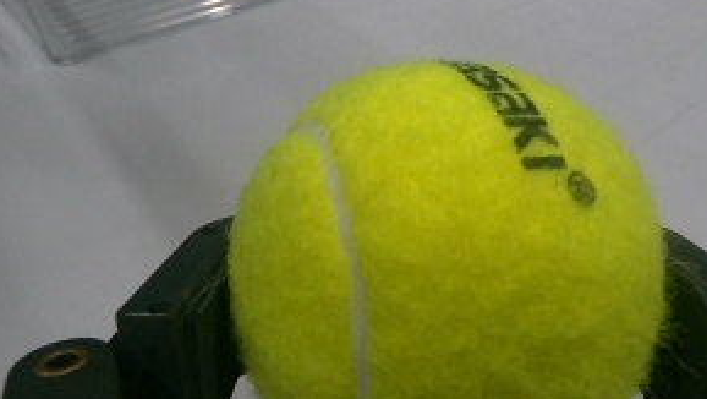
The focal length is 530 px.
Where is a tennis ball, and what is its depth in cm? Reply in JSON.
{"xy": [446, 246], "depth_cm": 4.9}
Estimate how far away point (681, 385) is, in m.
0.08
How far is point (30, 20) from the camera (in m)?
0.27
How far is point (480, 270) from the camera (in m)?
0.05
